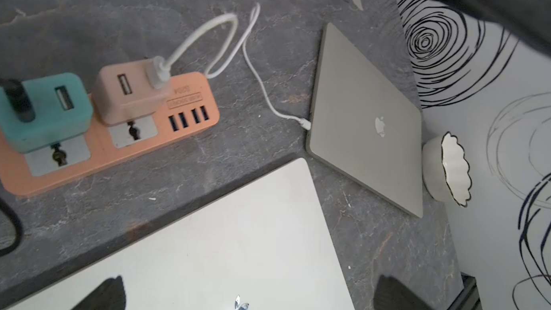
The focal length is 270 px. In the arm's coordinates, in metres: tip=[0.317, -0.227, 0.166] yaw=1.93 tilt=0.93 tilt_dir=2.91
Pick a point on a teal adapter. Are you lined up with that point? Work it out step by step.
Teal adapter: at (42, 116)
Going straight down, the gripper lands at: (137, 248)
Gap right in the picture ~ -0.069 m
Gap up in the picture ~ 0.069 m
Picture right, in the arm's axes = (cos(yaw), sin(yaw)) = (cos(1.93), sin(1.93)) = (-0.352, 0.936)
Picture up, in the arm's axes = (-sin(yaw), cos(yaw)) = (-0.936, -0.352)
Move = gap right * picture right + gap up * picture up = -0.069 * (-0.352, 0.936) + 0.069 * (-0.936, -0.352) = (-0.040, -0.089) m
Goal = tip + move = (0.317, -0.227) + (-0.040, -0.089) = (0.277, -0.316) m
Distance to move = sqrt((-0.040)**2 + (-0.089)**2) = 0.098 m
Lined up (within 0.02 m)? 0.098 >= 0.02, so no
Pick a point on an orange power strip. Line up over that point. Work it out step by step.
Orange power strip: at (100, 150)
Going straight down, the gripper lands at: (137, 248)
Gap right in the picture ~ -0.036 m
Gap up in the picture ~ 0.065 m
Picture right, in the arm's axes = (cos(yaw), sin(yaw)) = (cos(1.93), sin(1.93)) = (-0.352, 0.936)
Picture up, in the arm's axes = (-sin(yaw), cos(yaw)) = (-0.936, -0.352)
Move = gap right * picture right + gap up * picture up = -0.036 * (-0.352, 0.936) + 0.065 * (-0.936, -0.352) = (-0.048, -0.057) m
Goal = tip + move = (0.317, -0.227) + (-0.048, -0.057) = (0.269, -0.284) m
Distance to move = sqrt((-0.048)**2 + (-0.057)**2) = 0.075 m
Lined up before the move (within 0.02 m)? 0.075 >= 0.02, so no
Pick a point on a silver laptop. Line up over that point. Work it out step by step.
Silver laptop: at (199, 247)
Going straight down, the gripper lands at: (137, 248)
Gap right in the picture ~ 0.052 m
Gap up in the picture ~ -0.003 m
Picture right, in the arm's axes = (cos(yaw), sin(yaw)) = (cos(1.93), sin(1.93)) = (-0.352, 0.936)
Picture up, in the arm's axes = (-sin(yaw), cos(yaw)) = (-0.936, -0.352)
Move = gap right * picture right + gap up * picture up = 0.052 * (-0.352, 0.936) + (-0.003) * (-0.936, -0.352) = (-0.015, 0.050) m
Goal = tip + move = (0.317, -0.227) + (-0.015, 0.050) = (0.302, -0.177) m
Distance to move = sqrt((-0.015)**2 + 0.050**2) = 0.052 m
Lined up before the move (within 0.02 m)? 0.052 >= 0.02, so no
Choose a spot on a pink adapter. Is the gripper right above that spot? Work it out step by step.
Pink adapter: at (130, 94)
Going straight down, the gripper lands at: (137, 248)
Gap right in the picture ~ -0.031 m
Gap up in the picture ~ 0.089 m
Picture right, in the arm's axes = (cos(yaw), sin(yaw)) = (cos(1.93), sin(1.93)) = (-0.352, 0.936)
Picture up, in the arm's axes = (-sin(yaw), cos(yaw)) = (-0.936, -0.352)
Move = gap right * picture right + gap up * picture up = -0.031 * (-0.352, 0.936) + 0.089 * (-0.936, -0.352) = (-0.072, -0.060) m
Goal = tip + move = (0.317, -0.227) + (-0.072, -0.060) = (0.245, -0.287) m
Distance to move = sqrt((-0.072)**2 + (-0.060)**2) = 0.094 m
Lined up (within 0.02 m)? 0.094 >= 0.02, so no
